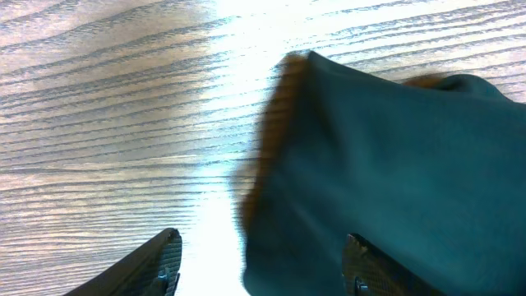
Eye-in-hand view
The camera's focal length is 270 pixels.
Which direction and how far sideways to align the fingertips with the black fabric at x=399, y=169 (centimeters)? A rough figure will do.
Answer: 10 to the right
